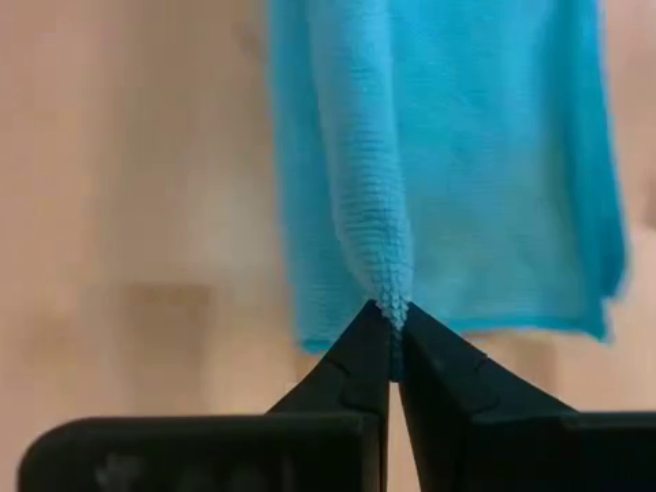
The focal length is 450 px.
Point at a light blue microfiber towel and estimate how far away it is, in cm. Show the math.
Location: (446, 161)
Endpoints: (279, 176), (612, 162)
Apparent span = √((612 − 279)² + (176 − 162)²) = 333 px
True span ≈ 12.9 cm
Distance from the camera = focal length × true span / apparent span = 450 × 12.9 / 333 = 17.4 cm
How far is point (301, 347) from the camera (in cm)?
16.1
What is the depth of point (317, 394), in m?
0.063
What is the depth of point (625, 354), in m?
0.176
